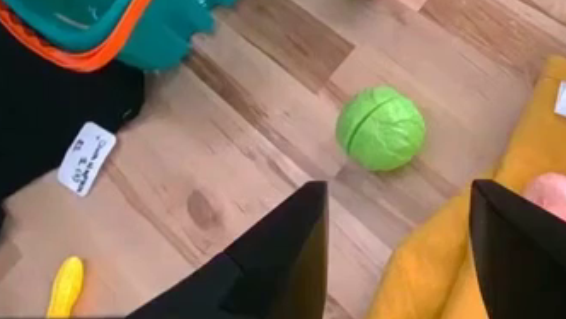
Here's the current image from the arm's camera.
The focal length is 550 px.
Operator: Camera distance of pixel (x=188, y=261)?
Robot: That's 38.2 cm.
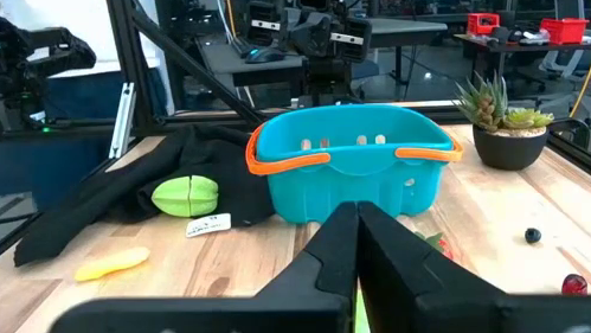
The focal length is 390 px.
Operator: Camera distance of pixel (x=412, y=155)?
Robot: That's 38.0 cm.
